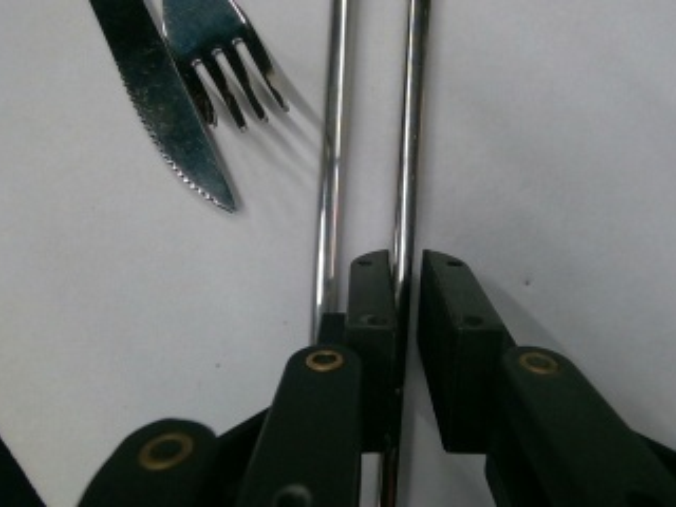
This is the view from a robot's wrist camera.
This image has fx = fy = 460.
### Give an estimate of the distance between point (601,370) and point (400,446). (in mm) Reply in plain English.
About 49 mm, straight-line.

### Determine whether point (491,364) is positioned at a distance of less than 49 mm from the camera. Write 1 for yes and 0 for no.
0

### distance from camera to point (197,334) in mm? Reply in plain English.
The camera is 114 mm from point (197,334).

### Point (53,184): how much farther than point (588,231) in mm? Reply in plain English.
by 21 mm

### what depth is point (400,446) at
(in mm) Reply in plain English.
Estimated at 101 mm.

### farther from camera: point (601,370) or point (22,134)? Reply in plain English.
Point (22,134), it's more distant.

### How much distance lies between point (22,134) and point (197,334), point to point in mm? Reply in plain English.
That's roughly 79 mm.

